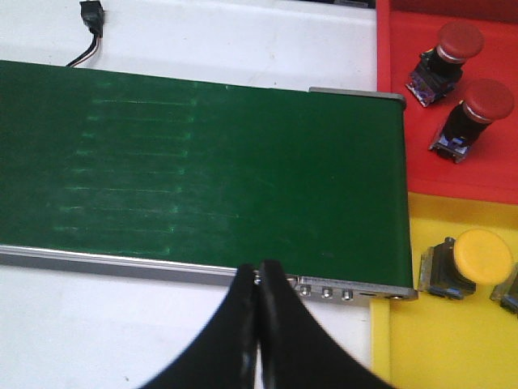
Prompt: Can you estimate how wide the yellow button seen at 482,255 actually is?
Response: My estimate is 37 mm.

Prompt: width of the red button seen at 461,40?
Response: It measures about 36 mm.

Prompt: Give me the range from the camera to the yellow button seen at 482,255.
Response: Approximately 264 mm.

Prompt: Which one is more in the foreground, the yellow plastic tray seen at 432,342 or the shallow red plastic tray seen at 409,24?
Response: The yellow plastic tray.

